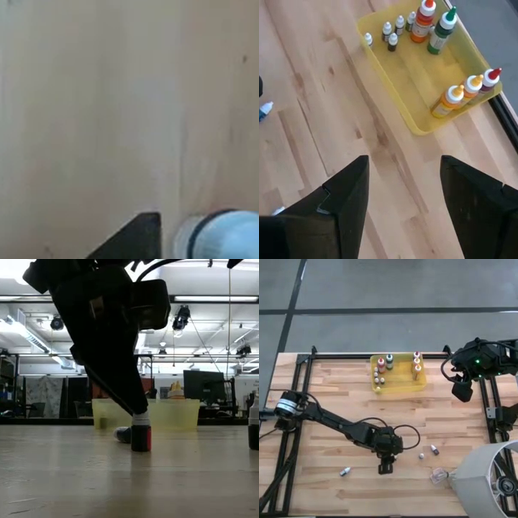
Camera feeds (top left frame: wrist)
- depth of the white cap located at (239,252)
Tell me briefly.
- It's roughly 0.100 m from the lens.
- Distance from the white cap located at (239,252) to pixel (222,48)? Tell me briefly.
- About 0.063 m, straight-line.
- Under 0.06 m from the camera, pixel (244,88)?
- no
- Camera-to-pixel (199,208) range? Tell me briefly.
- 0.138 m or so.
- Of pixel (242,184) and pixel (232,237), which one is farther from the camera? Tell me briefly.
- I think pixel (242,184).
